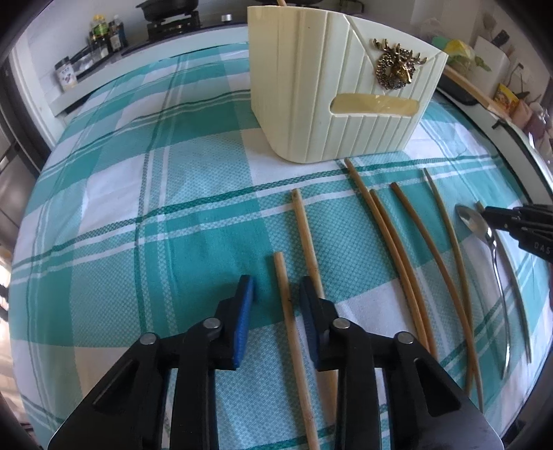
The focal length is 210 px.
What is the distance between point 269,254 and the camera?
13.4cm

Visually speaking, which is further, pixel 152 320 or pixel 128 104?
pixel 128 104

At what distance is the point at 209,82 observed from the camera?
258 mm

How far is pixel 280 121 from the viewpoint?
0.479 feet

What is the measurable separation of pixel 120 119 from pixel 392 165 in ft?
1.191

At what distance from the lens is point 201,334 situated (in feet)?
0.231

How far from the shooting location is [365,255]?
13.3 centimetres

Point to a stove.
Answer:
(172, 24)

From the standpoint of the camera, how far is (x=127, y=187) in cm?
15.9

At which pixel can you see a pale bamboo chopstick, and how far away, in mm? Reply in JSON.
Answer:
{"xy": [286, 311], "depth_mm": 115}

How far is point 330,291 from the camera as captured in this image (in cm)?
12.2

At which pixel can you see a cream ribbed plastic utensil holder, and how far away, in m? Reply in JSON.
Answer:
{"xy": [311, 86], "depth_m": 0.110}

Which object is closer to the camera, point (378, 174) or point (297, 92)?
point (297, 92)

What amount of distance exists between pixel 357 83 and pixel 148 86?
371 mm

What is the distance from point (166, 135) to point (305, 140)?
150 millimetres

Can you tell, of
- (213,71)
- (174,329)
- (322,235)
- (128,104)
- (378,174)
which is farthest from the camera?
(213,71)

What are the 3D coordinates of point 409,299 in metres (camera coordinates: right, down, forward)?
(0.088, 0.046, 0.115)

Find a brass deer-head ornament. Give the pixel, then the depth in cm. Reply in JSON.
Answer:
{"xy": [397, 65], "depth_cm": 9.6}

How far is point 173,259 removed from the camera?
0.130 m

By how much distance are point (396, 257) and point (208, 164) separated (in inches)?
6.44

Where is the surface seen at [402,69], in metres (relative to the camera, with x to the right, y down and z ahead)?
(0.088, -0.109, 0.095)
